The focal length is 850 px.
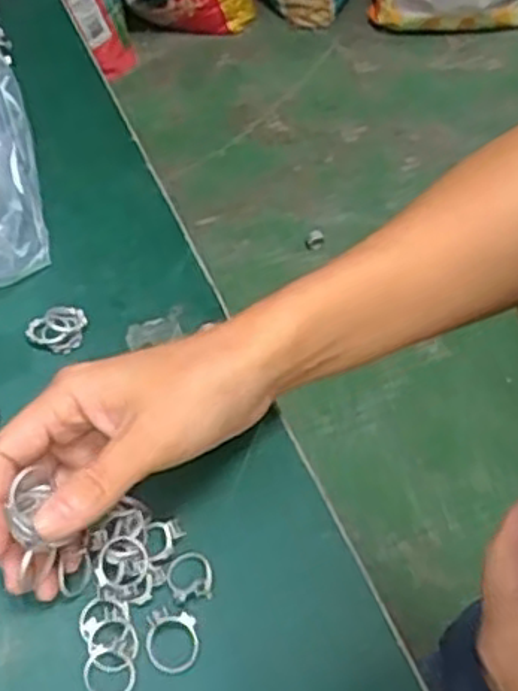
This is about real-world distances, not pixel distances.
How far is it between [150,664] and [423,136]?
55.07 inches

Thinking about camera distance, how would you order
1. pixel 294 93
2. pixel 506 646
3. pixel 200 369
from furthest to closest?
pixel 294 93, pixel 200 369, pixel 506 646

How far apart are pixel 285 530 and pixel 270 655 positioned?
5.2 cm

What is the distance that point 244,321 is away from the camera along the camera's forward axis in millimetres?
355

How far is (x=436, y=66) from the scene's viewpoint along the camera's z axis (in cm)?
171.8

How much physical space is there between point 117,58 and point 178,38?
13.8cm

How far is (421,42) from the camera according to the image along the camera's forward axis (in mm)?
1755

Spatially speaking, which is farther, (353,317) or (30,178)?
(30,178)

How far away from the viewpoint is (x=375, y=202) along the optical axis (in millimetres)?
1487

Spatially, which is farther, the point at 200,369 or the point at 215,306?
the point at 215,306

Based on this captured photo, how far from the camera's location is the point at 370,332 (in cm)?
38.0

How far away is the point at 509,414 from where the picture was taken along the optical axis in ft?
3.927

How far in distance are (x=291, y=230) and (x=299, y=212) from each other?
0.043 m

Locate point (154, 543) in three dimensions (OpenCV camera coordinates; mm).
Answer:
(-45, 85, 370)

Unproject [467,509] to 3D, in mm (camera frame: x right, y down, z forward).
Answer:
(271, 213, 1151)

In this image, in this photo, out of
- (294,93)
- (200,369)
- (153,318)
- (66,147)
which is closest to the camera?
(200,369)

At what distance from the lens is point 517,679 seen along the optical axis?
11.69 inches

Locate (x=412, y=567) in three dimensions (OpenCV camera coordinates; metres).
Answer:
(0.189, 0.275, 1.093)

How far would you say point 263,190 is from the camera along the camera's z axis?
1.490 metres

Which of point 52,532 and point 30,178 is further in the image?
point 30,178

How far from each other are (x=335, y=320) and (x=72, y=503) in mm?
131

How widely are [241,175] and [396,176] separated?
0.903 ft

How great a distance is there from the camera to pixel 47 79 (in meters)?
0.539
